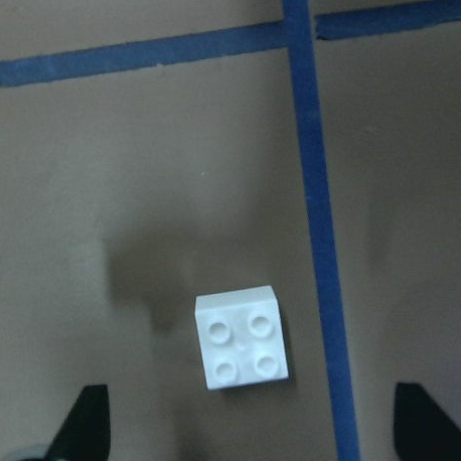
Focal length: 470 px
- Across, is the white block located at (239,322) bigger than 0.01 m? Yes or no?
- Yes
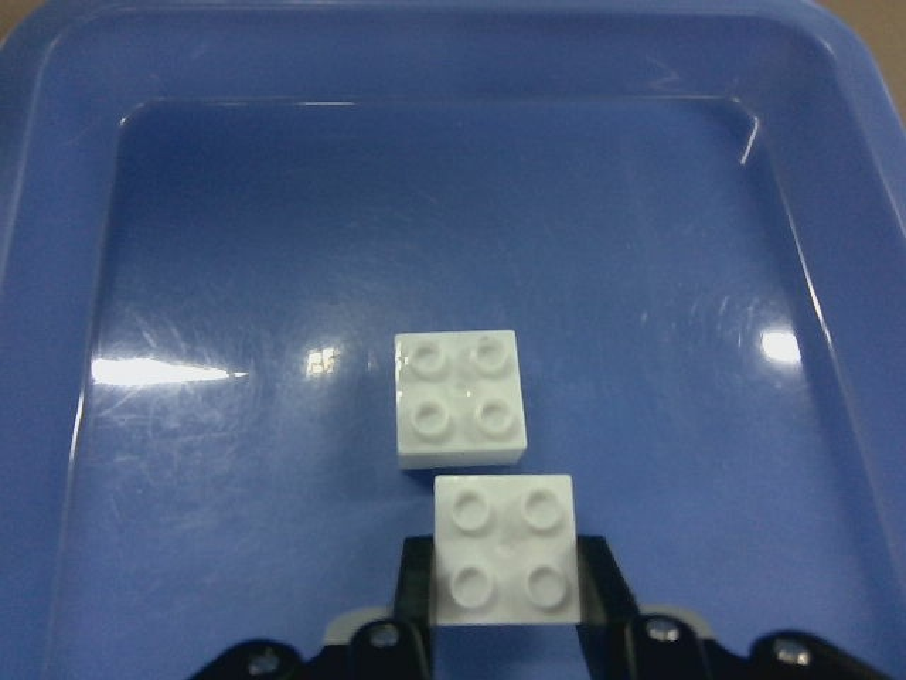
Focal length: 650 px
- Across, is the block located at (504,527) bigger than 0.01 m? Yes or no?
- Yes
